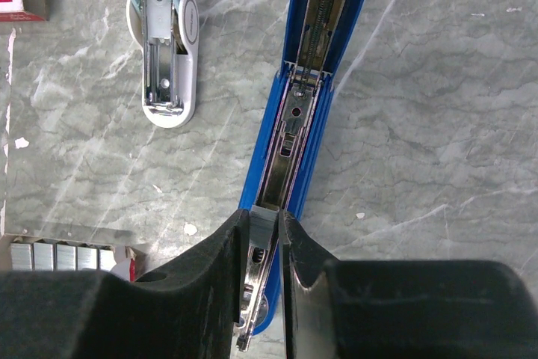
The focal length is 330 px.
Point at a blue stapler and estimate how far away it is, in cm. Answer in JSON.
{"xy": [321, 19], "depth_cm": 11.3}
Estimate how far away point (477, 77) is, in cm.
16.7
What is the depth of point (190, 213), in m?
0.188
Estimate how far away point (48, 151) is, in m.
0.189
